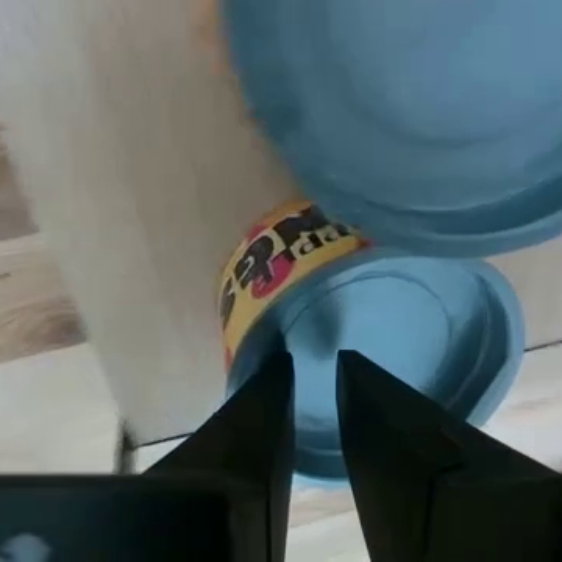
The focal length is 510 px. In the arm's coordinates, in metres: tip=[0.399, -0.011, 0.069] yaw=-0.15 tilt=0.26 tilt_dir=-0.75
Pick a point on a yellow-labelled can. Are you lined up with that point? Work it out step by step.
Yellow-labelled can: pixel (247, 288)
Going straight down, the gripper lands at: (300, 349)
Offset right in the image ~ -0.011 m
Offset up in the image ~ 0.015 m
Image right, in the arm's axes = (cos(yaw), sin(yaw)) = (cos(-0.15), sin(-0.15)) = (0.989, -0.149)
Image up, in the arm's axes = (-sin(yaw), cos(yaw)) = (0.149, 0.989)
Move = offset right * image right + offset up * image up = -0.011 * (0.989, -0.149) + 0.015 * (0.149, 0.989) = (-0.009, 0.016) m
Target = tip + move = (0.399, -0.011) + (-0.009, 0.016) = (0.390, 0.005) m
Length of the move = sqrt((-0.009)**2 + 0.016**2) = 0.018 m
Lined up (within 0.02 m)? 0.018 < 0.02, so yes
